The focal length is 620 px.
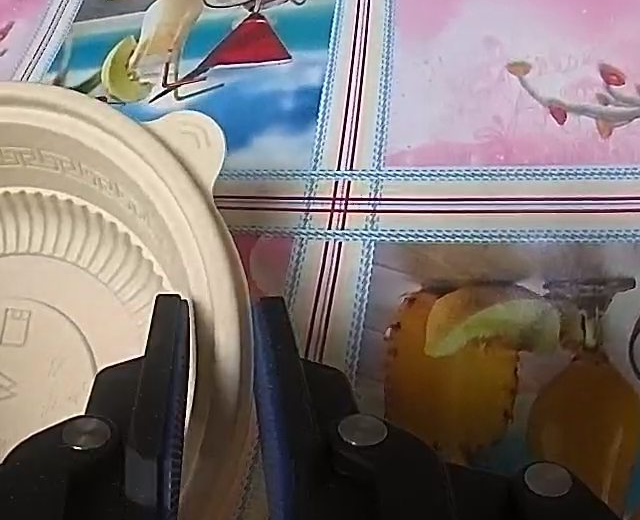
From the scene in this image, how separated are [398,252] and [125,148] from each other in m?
0.078

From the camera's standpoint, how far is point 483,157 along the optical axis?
17.7cm

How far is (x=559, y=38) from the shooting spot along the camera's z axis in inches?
7.55

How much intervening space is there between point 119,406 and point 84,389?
0.072 meters

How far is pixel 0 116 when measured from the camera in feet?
0.464

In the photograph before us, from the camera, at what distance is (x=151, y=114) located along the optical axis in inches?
8.34

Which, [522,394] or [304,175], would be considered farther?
[304,175]

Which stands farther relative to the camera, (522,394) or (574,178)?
(574,178)

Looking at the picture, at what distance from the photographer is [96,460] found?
78 millimetres

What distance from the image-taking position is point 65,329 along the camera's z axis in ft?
0.523

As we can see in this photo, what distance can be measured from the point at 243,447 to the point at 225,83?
0.139m

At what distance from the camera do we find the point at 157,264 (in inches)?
5.92

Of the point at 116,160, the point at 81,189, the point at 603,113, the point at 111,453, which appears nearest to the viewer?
the point at 111,453

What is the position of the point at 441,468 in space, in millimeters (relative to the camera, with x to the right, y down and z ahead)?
(17, 29, 80)

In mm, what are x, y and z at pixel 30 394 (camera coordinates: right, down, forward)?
(-78, 40, 155)

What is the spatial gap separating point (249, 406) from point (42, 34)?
22.1cm

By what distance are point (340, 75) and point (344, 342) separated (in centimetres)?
9.4

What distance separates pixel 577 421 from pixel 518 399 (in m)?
0.016

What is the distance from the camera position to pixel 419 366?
6.00 inches

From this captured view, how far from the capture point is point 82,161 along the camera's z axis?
144 millimetres

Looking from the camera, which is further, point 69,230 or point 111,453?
point 69,230

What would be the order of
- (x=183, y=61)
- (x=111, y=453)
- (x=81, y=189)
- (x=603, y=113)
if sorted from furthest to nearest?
(x=183, y=61) → (x=603, y=113) → (x=81, y=189) → (x=111, y=453)

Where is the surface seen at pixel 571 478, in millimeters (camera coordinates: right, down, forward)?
(36, 31, 78)
